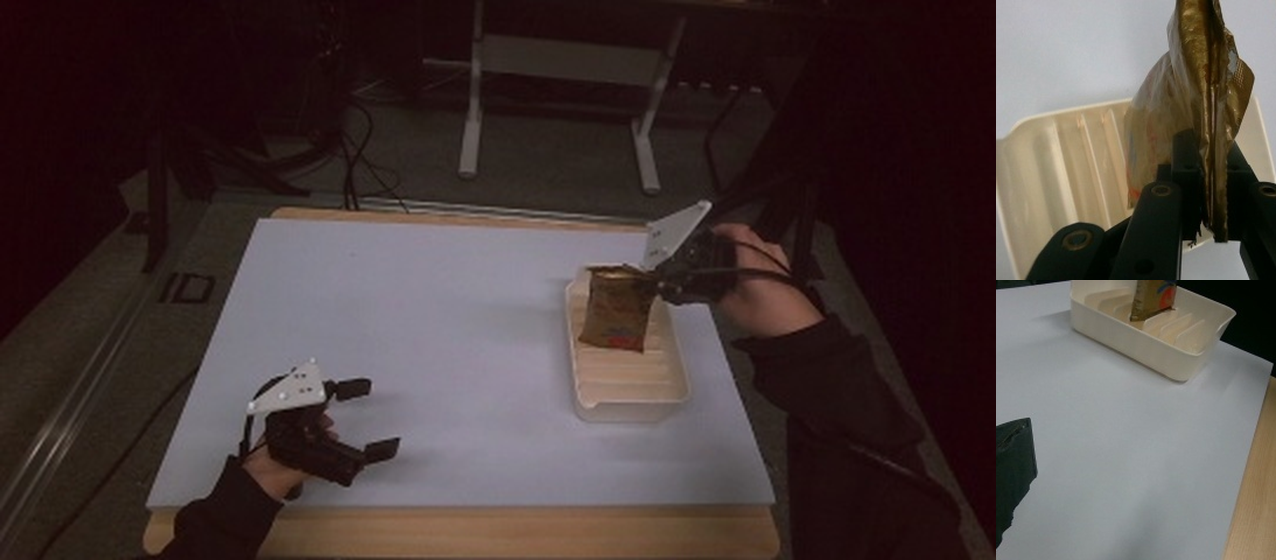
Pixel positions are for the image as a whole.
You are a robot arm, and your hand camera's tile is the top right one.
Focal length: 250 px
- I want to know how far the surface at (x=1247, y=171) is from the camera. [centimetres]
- 7.7 cm
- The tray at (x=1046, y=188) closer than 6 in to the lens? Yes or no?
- No
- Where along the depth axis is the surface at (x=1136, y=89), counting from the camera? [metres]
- 0.309 m
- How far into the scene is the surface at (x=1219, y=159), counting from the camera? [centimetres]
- 7.3 cm
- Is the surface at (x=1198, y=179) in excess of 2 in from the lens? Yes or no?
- Yes
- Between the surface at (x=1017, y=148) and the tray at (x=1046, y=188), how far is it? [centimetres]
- 4.9 cm
